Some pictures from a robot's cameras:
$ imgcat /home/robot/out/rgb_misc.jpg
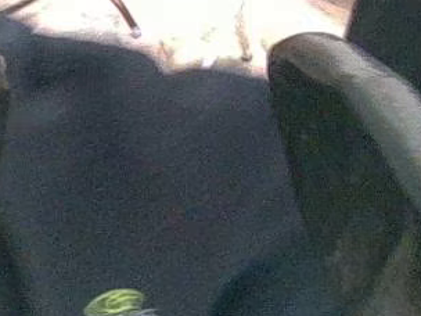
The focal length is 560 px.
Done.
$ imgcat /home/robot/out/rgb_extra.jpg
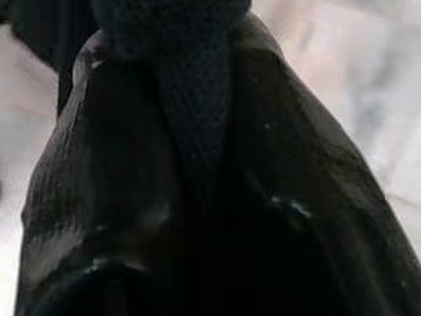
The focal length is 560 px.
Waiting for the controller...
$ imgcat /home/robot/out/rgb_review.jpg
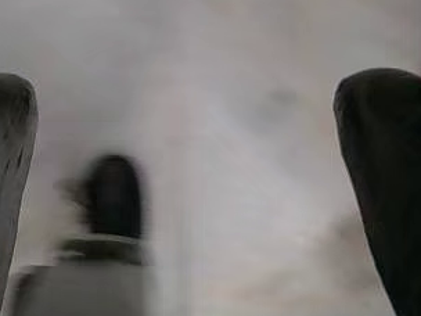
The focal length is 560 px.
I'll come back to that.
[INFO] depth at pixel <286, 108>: 730mm
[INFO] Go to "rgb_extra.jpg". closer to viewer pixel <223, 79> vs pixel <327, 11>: pixel <223, 79>
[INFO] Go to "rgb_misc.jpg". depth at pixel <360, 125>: 73mm
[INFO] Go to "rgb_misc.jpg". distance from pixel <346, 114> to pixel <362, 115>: 4mm
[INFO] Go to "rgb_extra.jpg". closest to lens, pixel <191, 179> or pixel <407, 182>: pixel <191, 179>
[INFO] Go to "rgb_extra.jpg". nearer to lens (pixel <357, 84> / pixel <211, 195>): pixel <211, 195>
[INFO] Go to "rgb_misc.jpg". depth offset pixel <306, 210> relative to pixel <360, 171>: 23mm
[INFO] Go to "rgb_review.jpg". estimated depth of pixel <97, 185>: 693mm
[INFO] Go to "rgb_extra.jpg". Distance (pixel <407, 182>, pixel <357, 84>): 168mm
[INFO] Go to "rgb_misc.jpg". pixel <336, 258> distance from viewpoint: 87mm
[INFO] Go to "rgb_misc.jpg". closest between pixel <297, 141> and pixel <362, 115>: pixel <362, 115>
